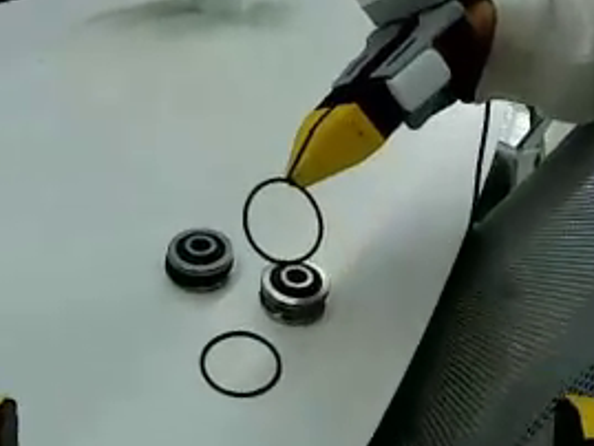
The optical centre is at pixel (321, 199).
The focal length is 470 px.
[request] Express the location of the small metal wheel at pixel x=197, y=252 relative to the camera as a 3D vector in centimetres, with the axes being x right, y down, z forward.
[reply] (-6.5, 3.7, 28.4)
